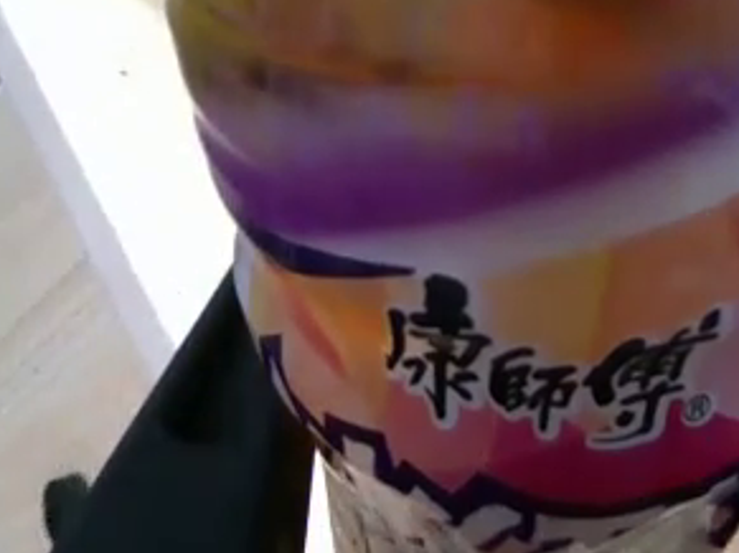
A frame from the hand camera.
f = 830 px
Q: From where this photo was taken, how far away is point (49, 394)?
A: 37.9cm
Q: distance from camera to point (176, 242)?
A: 37.8cm
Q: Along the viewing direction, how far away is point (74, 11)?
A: 42.4cm
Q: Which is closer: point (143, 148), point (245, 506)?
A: point (245, 506)
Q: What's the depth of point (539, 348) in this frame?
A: 6.3cm
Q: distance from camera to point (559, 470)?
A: 7.1cm
